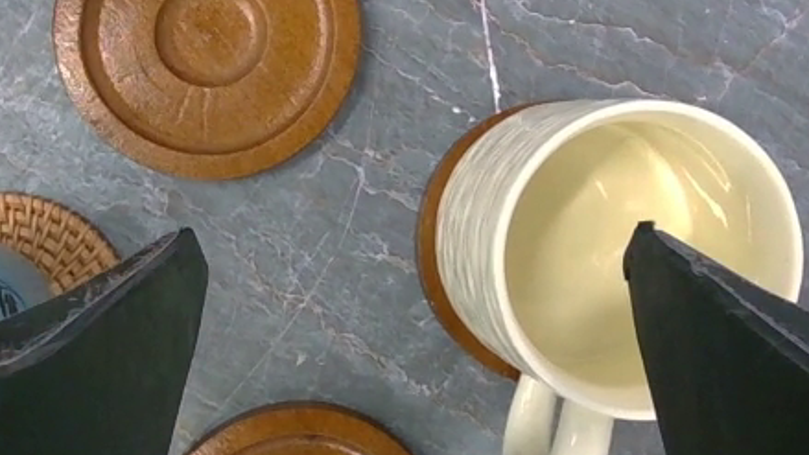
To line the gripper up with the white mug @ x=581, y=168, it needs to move 2.4 inches right.
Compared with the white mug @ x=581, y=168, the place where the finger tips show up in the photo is lower.
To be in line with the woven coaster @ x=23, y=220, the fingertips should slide 5.5 inches left.
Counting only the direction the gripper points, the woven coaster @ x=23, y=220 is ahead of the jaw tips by 3.1 inches.
